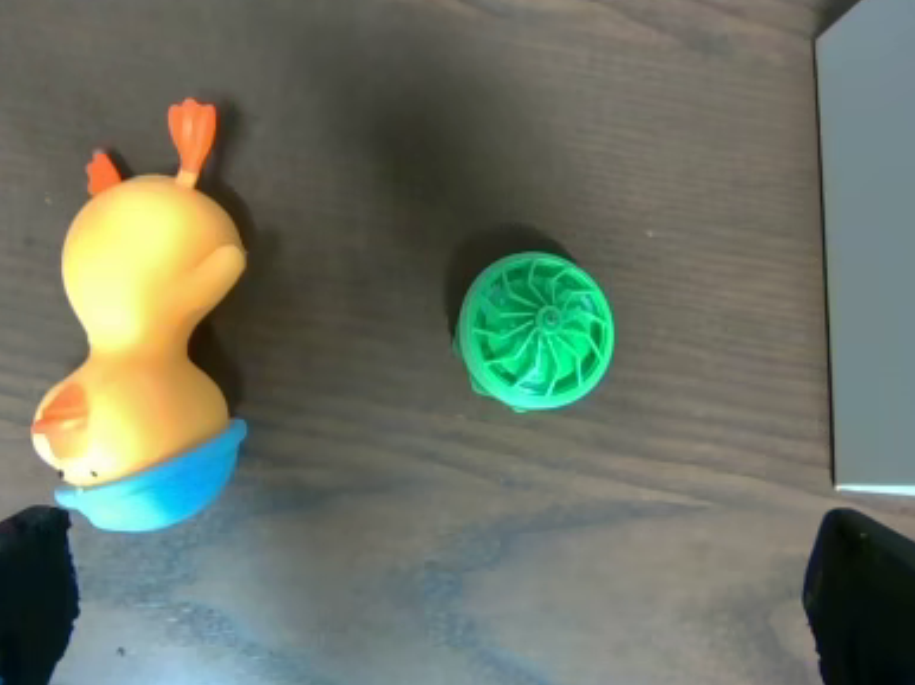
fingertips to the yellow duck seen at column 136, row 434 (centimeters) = 13.4
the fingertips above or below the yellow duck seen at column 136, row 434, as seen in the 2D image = below
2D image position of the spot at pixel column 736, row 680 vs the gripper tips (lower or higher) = lower
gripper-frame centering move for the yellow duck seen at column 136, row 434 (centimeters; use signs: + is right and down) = (-7.8, 5.5)
